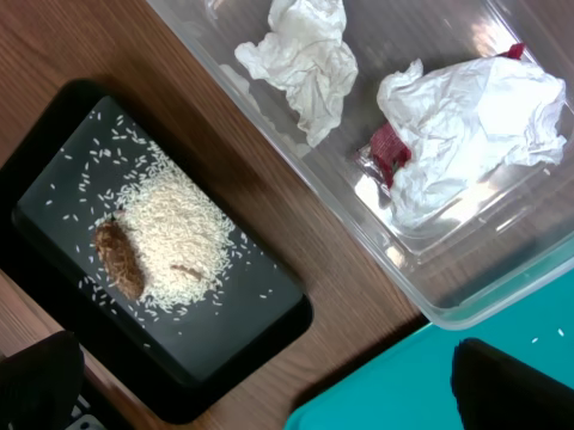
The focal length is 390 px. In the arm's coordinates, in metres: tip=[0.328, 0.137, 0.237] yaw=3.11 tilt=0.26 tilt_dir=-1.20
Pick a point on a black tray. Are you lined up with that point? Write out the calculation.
Black tray: pixel (178, 357)
Spot straight below the gripper: (298, 195)
Error right in the picture ≈ -0.114 m
Error up in the picture ≈ -0.166 m
Picture right, in the arm's axes = (cos(yaw), sin(yaw)) = (cos(3.11), sin(3.11)) = (-1.000, 0.032)
Picture up, in the arm's axes = (-sin(yaw), cos(yaw)) = (-0.032, -1.000)
Move = error right * picture right + error up * picture up = -0.114 * (-1.000, 0.032) + (-0.166) * (-0.032, -1.000) = (0.119, 0.162) m
Target = tip + move = (0.328, 0.137) + (0.119, 0.162) = (0.447, 0.299) m
Distance to move = sqrt(0.119^2 + 0.162^2) = 0.201 m
Lined up (within 0.02 m)? 0.201 >= 0.02, so no
